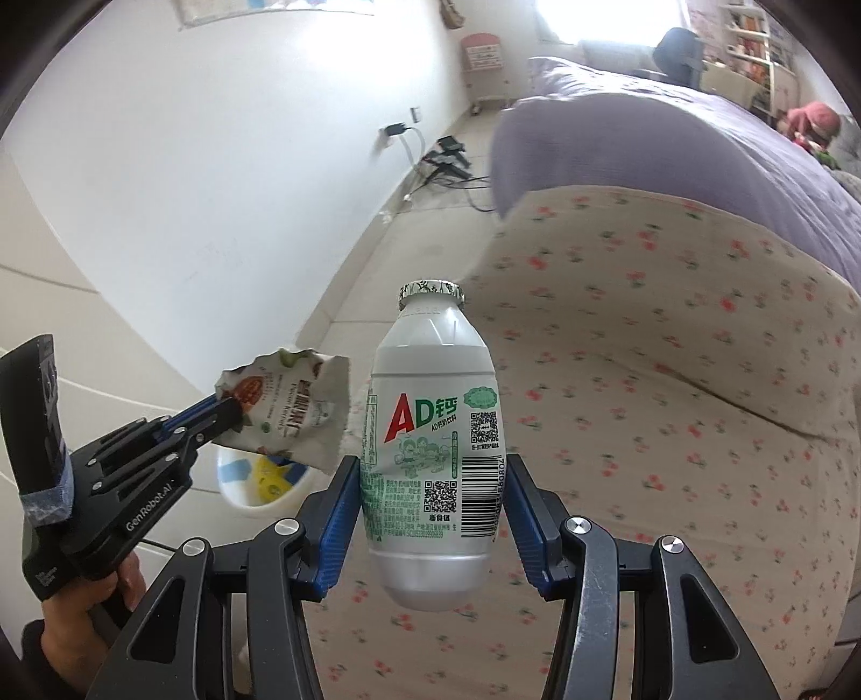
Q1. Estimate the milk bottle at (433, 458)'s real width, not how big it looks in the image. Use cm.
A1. about 4.6 centimetres

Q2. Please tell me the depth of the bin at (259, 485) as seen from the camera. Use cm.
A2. about 35.7 centimetres

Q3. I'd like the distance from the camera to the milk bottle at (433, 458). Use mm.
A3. about 97 millimetres

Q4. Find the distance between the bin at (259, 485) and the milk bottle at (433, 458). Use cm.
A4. about 35.6 centimetres

